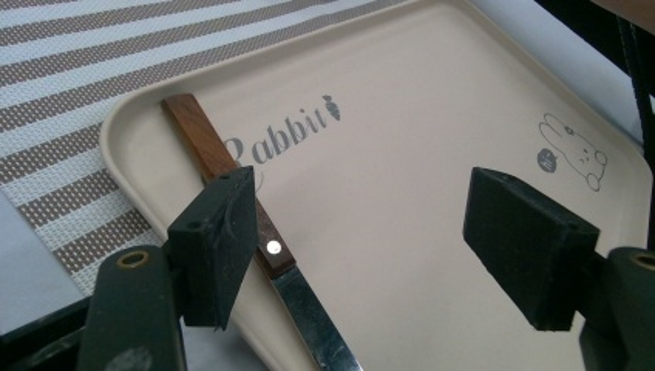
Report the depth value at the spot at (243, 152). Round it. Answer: approx. 17cm
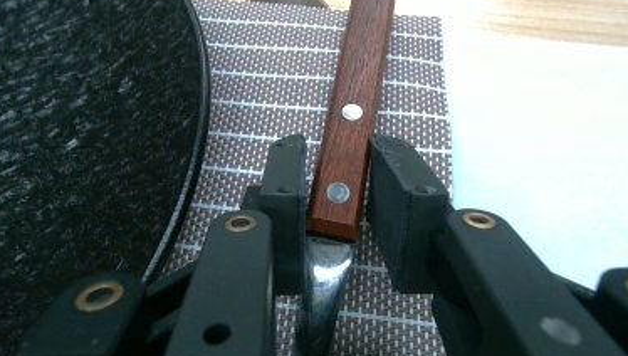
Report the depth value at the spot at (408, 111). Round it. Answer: approx. 12cm
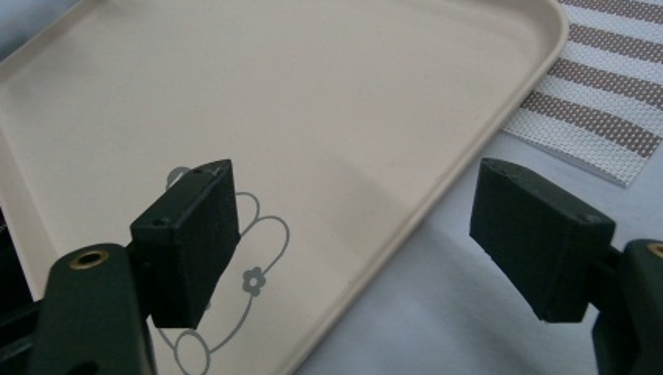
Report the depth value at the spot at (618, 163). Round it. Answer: approx. 13cm
